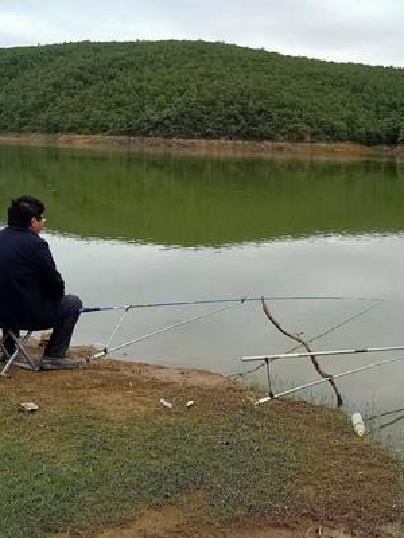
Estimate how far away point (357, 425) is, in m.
5.79
